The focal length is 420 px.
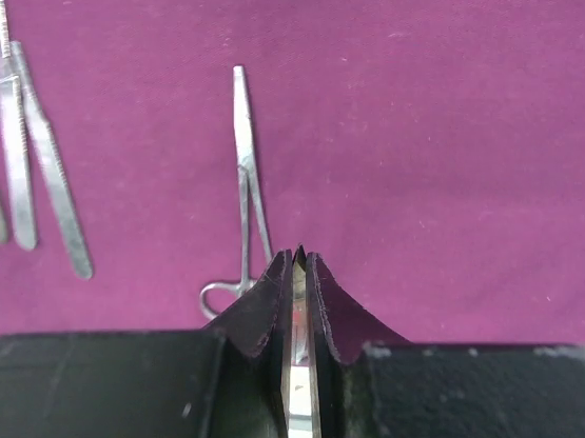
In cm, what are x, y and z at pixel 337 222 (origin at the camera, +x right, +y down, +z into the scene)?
(2.1, 0.2, 19.4)

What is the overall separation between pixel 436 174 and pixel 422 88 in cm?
3.7

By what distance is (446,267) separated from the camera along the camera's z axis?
0.200 m

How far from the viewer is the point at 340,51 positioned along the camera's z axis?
0.153 metres

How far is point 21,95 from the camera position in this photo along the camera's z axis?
0.591 feet

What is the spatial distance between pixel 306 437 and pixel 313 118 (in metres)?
0.232

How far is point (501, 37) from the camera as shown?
0.470ft

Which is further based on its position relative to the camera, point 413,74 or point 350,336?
point 413,74

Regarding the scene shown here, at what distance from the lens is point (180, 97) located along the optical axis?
6.74 inches

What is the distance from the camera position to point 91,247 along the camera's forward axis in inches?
8.77

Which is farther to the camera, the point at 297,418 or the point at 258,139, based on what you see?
the point at 297,418

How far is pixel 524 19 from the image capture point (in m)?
0.139

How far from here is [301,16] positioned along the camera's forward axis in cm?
14.9

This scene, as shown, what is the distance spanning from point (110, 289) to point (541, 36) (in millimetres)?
238

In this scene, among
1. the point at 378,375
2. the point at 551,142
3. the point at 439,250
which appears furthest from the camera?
the point at 439,250

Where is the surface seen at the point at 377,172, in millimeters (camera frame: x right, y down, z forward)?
(37, -20, 177)

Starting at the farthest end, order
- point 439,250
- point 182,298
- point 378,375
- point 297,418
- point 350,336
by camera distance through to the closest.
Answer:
point 297,418 → point 182,298 → point 439,250 → point 350,336 → point 378,375

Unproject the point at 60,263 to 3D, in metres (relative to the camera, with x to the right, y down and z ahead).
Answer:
(-0.129, 0.025, 0.232)

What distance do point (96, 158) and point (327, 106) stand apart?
0.109 metres

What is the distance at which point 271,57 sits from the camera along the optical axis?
0.158 metres

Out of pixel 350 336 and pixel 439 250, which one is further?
pixel 439 250

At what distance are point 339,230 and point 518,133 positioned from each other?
85 mm

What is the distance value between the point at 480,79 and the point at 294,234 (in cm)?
10.4
